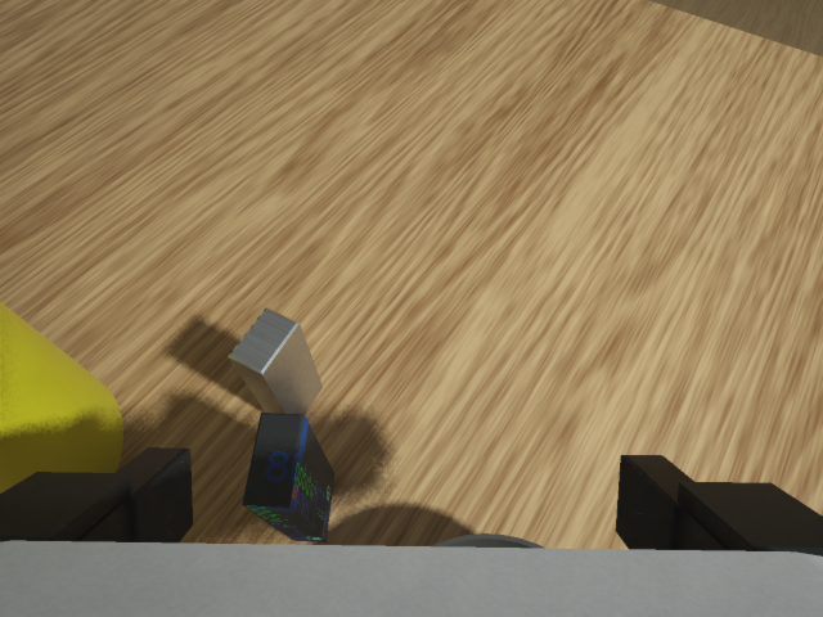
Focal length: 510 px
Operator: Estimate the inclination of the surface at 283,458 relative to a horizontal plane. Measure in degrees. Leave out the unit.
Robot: 0
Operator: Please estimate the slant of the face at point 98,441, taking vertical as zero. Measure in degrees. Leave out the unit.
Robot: 0
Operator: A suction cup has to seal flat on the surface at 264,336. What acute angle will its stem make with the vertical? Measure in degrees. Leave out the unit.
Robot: 0
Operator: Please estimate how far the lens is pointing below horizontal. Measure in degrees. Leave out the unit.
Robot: 59
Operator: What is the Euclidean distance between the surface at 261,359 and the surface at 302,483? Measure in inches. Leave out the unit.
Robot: 2
